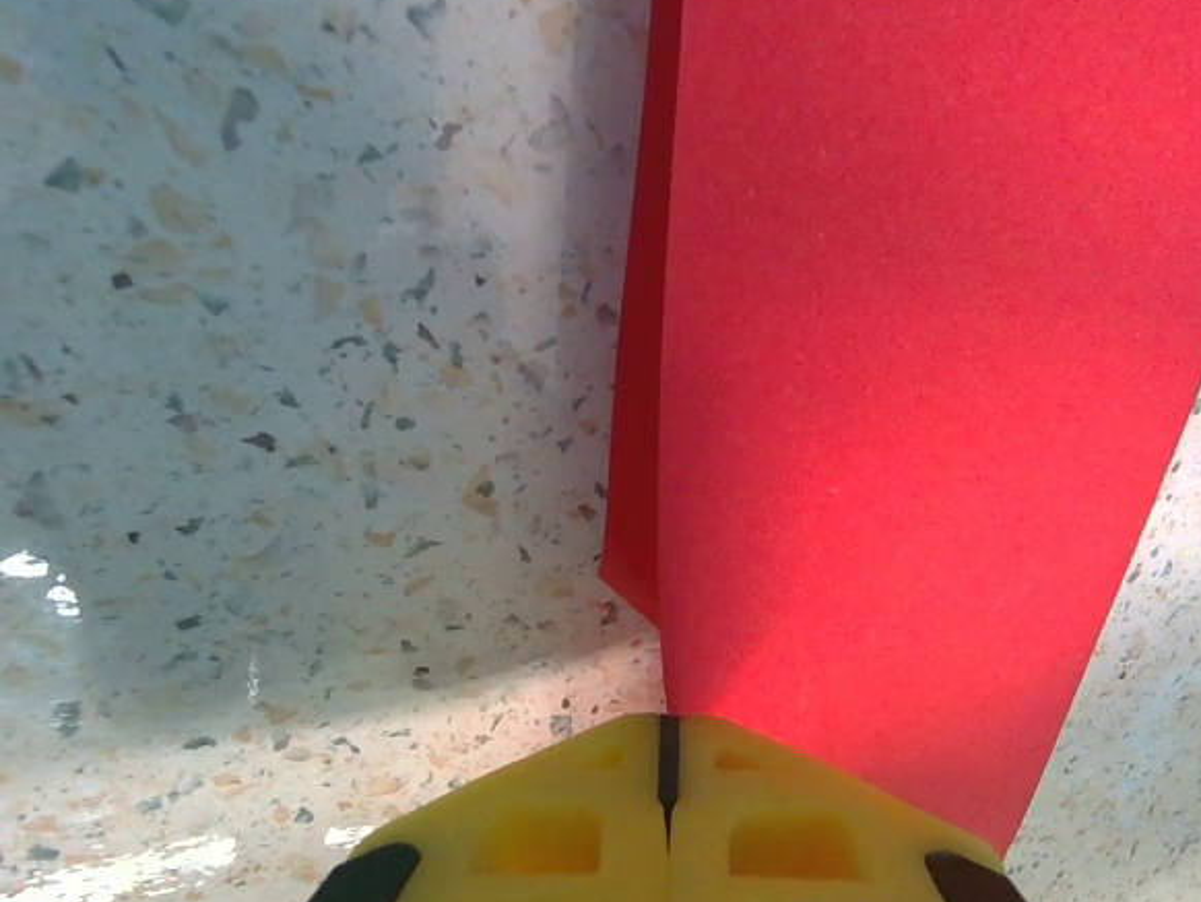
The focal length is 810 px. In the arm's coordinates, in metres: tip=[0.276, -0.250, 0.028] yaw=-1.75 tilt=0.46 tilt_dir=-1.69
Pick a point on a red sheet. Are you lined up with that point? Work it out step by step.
Red sheet: at (952, 215)
Going straight down, the gripper lands at: (611, 664)
Gap right in the picture ≈ 0.040 m
Gap up in the picture ≈ 0.057 m
Picture right, in the arm's axes = (cos(yaw), sin(yaw)) = (cos(-1.75), sin(-1.75)) = (-0.178, -0.984)
Picture up, in the arm's axes = (-sin(yaw), cos(yaw)) = (0.984, -0.178)
Move = gap right · picture right + gap up · picture up = 0.040 · (-0.178, -0.984) + 0.057 · (0.984, -0.178) = (0.049, -0.050) m
Goal = tip + move = (0.276, -0.250) + (0.049, -0.050) = (0.325, -0.300) m
Length of the move = √(0.049² + (-0.050)²) = 0.070 m
Lined up (within 0.02 m)? 0.070 ≥ 0.02, so no
